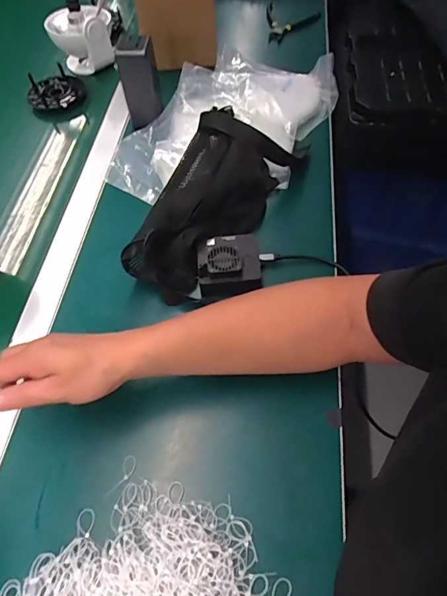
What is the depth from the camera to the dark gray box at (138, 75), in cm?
62.2
